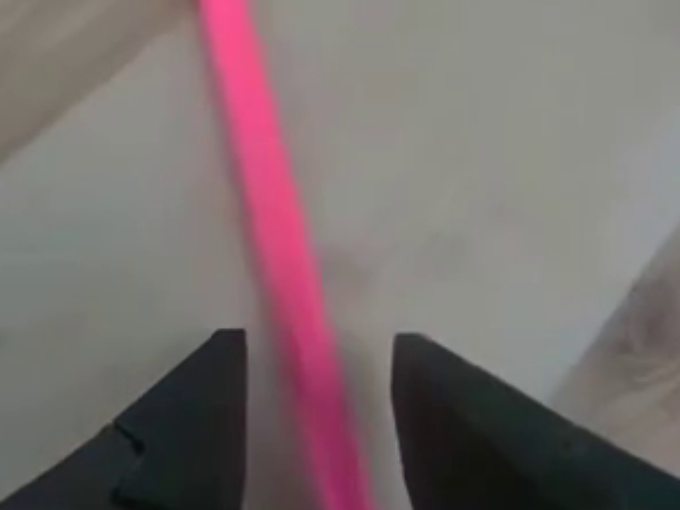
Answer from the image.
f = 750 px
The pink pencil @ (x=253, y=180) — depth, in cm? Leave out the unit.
11.8
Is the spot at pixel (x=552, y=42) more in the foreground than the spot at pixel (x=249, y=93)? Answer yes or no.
no
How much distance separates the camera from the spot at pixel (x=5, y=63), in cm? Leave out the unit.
11.1
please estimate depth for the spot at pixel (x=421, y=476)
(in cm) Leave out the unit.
9.4
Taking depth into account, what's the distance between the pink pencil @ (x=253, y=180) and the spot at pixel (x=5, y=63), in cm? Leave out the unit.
4.3
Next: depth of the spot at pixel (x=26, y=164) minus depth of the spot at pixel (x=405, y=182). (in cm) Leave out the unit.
-2.1
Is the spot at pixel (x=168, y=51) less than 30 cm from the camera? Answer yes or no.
yes
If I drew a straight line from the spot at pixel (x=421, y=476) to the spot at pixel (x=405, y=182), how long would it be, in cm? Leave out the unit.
5.3
